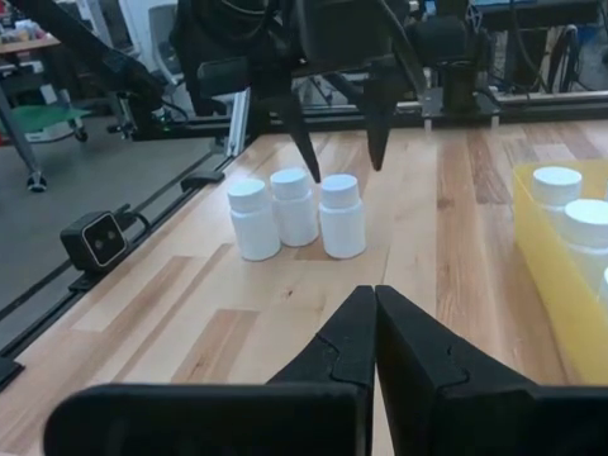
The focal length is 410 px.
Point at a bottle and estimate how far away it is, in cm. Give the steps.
Location: (340, 207)
Edges: (337, 175), (347, 257)
Size in pixels = √((347 - 337)² + (257 - 175)²) = 83 px
Physical size ≈ 7.6 cm
Distance from the camera = focal length × physical size / size in pixels = 410 × 7.6 / 83 = 37.5 cm
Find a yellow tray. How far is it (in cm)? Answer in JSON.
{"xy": [593, 350], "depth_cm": 21.7}
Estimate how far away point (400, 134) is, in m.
0.69
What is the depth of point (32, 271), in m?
1.94
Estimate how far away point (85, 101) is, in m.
3.72
